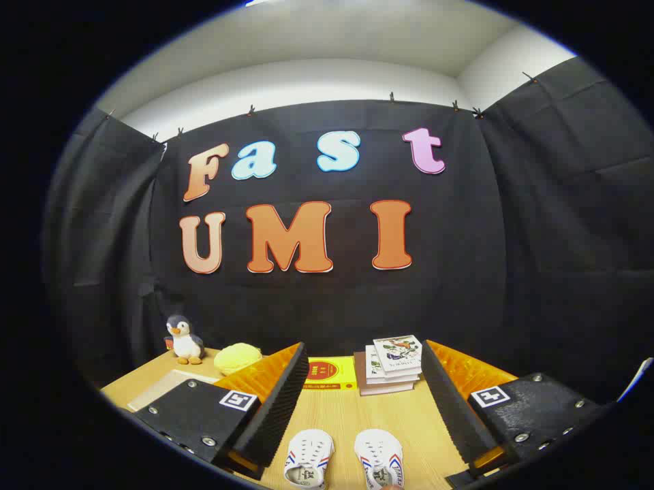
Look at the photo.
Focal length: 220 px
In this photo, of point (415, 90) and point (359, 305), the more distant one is point (415, 90).
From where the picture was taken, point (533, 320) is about 60 cm away.
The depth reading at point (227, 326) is 93 cm.
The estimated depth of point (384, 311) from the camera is 85 cm.
